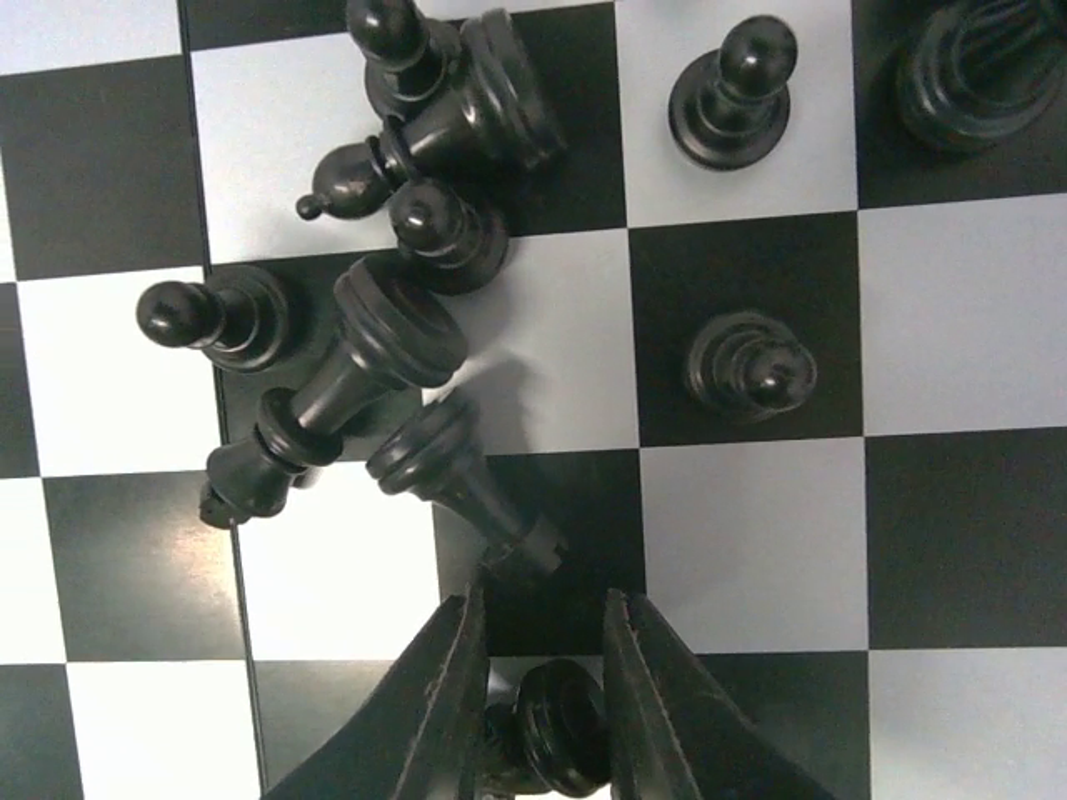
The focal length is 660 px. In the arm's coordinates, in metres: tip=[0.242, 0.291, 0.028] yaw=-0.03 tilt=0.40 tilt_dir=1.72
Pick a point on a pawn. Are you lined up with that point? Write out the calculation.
Pawn: pixel (727, 115)
Spot straight below the gripper: (547, 620)
Gap right in the image ~ 0.024 m
Gap up in the image ~ 0.070 m
Image right, in the arm's axes = (cos(yaw), sin(yaw)) = (cos(-0.03), sin(-0.03)) = (1.000, -0.030)
Image up, in the arm's axes = (-sin(yaw), cos(yaw)) = (0.030, 1.000)
Move = gap right * image right + gap up * image up = 0.024 * (1.000, -0.030) + 0.070 * (0.030, 1.000) = (0.026, 0.069) m
New position = tip + move = (0.242, 0.291) + (0.026, 0.069) = (0.268, 0.360) m
Distance to move = sqrt(0.026**2 + 0.069**2) = 0.074 m
Lined up (within 0.02 m)? 0.074 >= 0.02, so no
